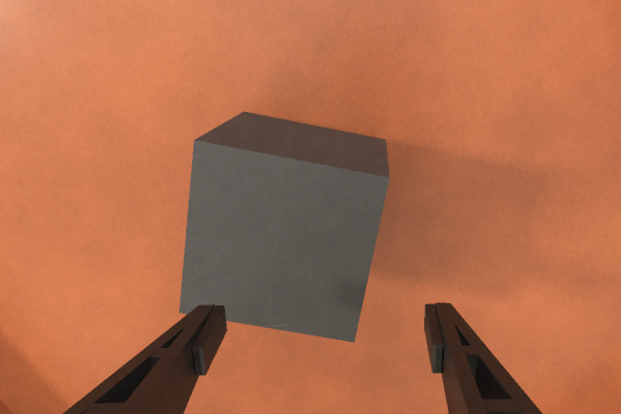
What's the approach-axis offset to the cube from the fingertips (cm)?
2.2 cm
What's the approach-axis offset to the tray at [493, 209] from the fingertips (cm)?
6.9 cm
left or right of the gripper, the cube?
Left
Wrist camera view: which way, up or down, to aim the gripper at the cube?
Up
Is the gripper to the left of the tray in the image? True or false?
True
